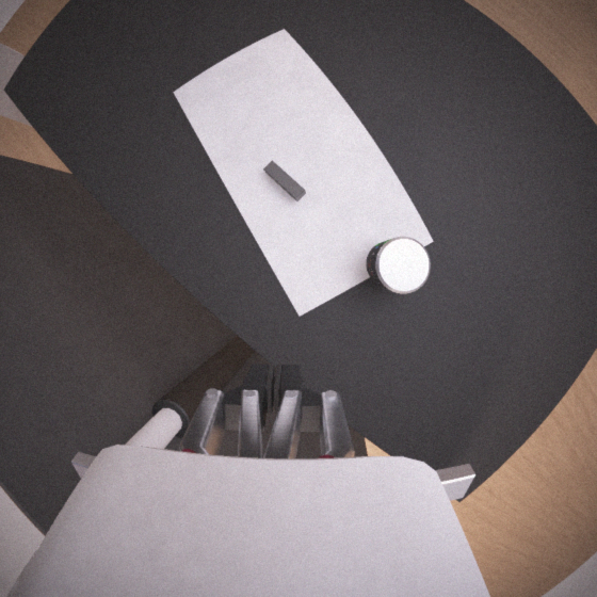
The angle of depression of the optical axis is 81 degrees.
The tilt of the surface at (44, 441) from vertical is 0 degrees.
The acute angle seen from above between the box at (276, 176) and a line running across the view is 45 degrees.
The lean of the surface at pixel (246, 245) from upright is 90 degrees.
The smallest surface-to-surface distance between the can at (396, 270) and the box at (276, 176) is 5.5 inches.
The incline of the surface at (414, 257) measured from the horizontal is 0 degrees.
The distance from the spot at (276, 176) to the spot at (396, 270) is 9.3 inches.
